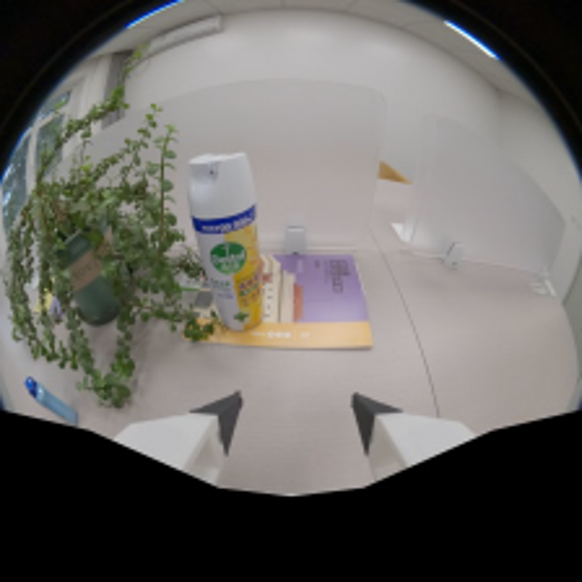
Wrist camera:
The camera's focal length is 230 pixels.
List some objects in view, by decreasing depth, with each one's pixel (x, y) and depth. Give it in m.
- purple book: [328, 287]; 0.345 m
- white spray can: [222, 188]; 0.165 m

